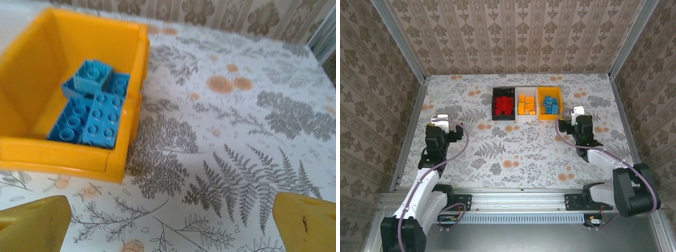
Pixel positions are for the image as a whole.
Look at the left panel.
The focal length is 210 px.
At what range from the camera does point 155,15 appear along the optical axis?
0.43 m

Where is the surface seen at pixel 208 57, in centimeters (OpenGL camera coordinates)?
(6.9, 12.0, -35.8)

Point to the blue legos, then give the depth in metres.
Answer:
(90, 118), 0.203 metres

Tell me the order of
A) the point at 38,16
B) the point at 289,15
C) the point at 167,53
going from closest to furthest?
1. the point at 38,16
2. the point at 167,53
3. the point at 289,15

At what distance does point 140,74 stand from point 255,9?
354 millimetres

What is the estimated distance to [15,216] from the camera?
0.07 m

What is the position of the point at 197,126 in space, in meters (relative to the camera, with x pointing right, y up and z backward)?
(0.036, -0.001, -0.263)

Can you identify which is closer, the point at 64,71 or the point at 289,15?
the point at 64,71

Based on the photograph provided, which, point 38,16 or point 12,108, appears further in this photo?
point 38,16

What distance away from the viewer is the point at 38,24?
0.21 meters

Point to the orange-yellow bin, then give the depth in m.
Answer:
[58,158], 0.171 m

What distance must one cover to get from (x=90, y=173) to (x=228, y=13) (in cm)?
41.6

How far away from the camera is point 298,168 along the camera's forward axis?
24.5cm

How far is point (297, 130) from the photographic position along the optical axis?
0.28 m

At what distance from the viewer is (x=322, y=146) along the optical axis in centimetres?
27.2

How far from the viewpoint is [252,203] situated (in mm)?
211

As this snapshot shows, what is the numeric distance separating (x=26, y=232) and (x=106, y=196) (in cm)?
13.4

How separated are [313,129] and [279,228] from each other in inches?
10.04

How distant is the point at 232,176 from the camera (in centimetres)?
22.7
